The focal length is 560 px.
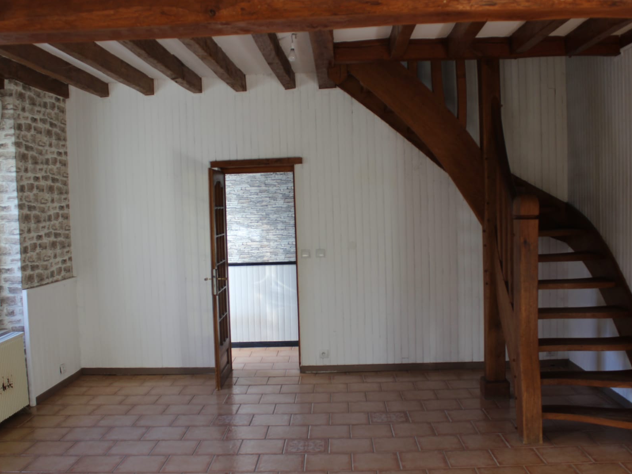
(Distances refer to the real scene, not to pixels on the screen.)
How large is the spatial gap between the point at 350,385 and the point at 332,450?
154 cm

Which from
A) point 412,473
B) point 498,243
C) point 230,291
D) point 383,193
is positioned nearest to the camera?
point 412,473

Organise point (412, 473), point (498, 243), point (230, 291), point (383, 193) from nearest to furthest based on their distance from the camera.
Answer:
1. point (412, 473)
2. point (498, 243)
3. point (383, 193)
4. point (230, 291)

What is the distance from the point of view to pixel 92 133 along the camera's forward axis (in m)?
6.21

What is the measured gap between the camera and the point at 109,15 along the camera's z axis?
2.80 metres

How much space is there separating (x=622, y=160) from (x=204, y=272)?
423cm

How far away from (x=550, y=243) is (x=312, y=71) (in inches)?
121

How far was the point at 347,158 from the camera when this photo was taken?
602 centimetres

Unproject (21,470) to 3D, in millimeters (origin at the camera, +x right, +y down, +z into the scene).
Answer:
(-2135, 1689, 4035)

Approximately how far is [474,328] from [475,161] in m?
2.01

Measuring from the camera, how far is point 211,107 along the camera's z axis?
6110 millimetres

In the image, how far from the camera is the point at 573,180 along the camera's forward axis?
5.75 metres

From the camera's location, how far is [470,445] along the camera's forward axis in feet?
13.6

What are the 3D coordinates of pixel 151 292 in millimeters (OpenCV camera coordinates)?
(-1841, 619, 6268)

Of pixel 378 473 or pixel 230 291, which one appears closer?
pixel 378 473

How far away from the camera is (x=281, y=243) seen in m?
7.78

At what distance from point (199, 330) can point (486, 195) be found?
11.2 ft

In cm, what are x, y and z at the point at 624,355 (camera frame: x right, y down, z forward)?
(265, 102, 480)

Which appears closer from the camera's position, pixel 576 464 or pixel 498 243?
pixel 576 464

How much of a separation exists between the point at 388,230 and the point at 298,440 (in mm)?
2537

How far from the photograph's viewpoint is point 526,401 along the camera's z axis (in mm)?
4139

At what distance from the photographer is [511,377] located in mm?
5530

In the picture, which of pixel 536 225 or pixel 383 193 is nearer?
pixel 536 225
